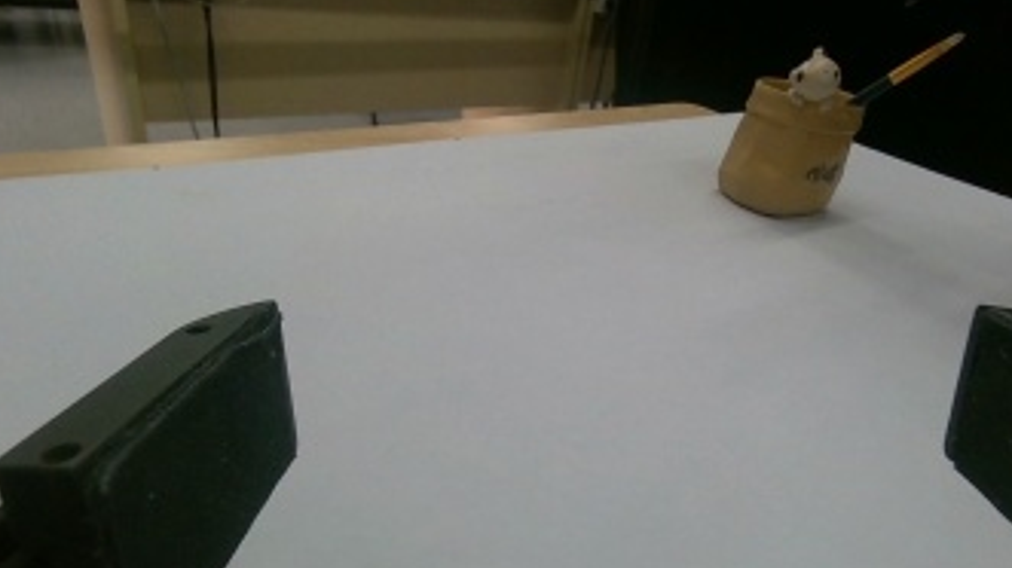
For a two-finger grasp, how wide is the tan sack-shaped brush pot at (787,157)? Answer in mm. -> 73 mm
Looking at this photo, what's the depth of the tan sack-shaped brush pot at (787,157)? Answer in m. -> 0.426 m
